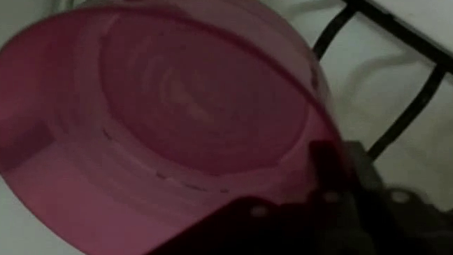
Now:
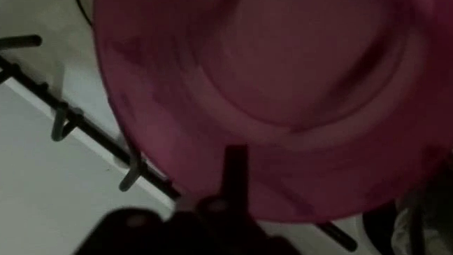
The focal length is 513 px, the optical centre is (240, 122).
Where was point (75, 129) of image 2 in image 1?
hidden
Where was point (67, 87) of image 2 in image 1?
hidden
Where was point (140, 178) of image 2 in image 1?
hidden
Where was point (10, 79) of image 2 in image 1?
hidden
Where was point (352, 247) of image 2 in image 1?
out of view
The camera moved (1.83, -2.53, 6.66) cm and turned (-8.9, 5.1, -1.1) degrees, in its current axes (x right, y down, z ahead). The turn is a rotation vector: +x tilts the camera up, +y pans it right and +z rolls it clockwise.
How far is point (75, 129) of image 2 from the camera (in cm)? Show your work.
Match in image 1: hidden, so can't triangulate
Depth by eye ≈ 37.1 cm
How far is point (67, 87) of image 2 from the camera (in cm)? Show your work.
Match in image 1: hidden, so can't triangulate
Depth by eye ≈ 34.5 cm
